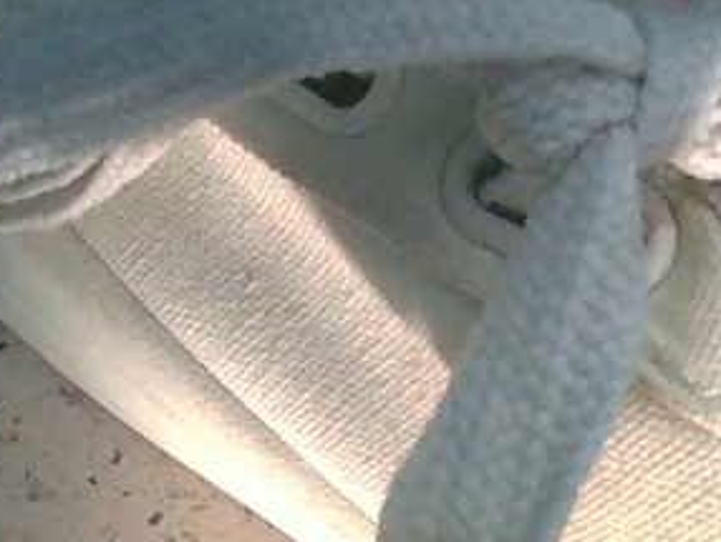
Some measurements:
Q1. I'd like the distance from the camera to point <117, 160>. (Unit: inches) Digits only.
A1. 4.1

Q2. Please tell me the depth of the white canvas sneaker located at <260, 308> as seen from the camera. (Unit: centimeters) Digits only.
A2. 11.5

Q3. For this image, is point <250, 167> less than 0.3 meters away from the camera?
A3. yes

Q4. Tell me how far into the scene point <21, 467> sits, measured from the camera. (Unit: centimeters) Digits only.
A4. 15.1

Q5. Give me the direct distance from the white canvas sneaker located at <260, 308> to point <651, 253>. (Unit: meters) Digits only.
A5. 0.047

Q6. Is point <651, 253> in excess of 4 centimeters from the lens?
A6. yes

